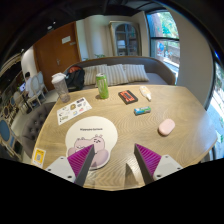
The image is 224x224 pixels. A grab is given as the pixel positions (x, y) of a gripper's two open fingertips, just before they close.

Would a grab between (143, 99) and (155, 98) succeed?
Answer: No

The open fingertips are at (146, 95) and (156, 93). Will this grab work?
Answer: No

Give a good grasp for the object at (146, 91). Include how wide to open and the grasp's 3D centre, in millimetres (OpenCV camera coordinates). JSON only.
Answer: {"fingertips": [[140, 94], [151, 93]], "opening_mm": 80, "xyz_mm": [219, -116, 529]}

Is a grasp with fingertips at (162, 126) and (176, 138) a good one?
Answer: No

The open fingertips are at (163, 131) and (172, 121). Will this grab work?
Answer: No

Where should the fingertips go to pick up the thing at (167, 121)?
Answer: [[160, 122], [173, 133]]

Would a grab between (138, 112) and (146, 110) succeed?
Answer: No

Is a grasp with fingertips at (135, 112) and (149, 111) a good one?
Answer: No

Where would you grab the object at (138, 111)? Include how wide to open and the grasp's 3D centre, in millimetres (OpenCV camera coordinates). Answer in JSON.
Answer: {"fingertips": [[141, 106], [144, 117]], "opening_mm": 74, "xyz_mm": [151, 0, 414]}

